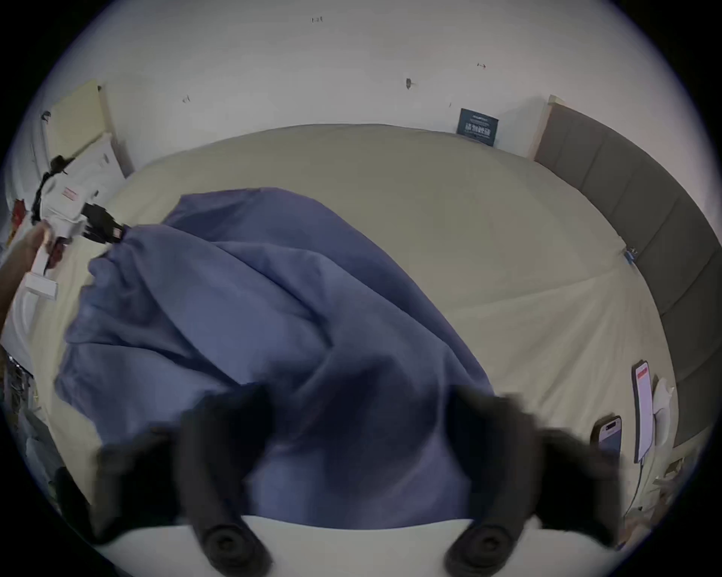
measured depth of point x=455, y=336 (mm): 188
lens-to-point x=509, y=348 distance (mm): 153
closer one (point x=240, y=166, point x=343, y=129): point x=240, y=166
distance from camera to point x=206, y=323 (mm): 175
farther of point x=490, y=269 and point x=433, y=127: point x=433, y=127
spatial distance point x=206, y=323 to point x=490, y=269 (mm): 300
real distance point x=509, y=348 to point x=455, y=336 (mm): 54
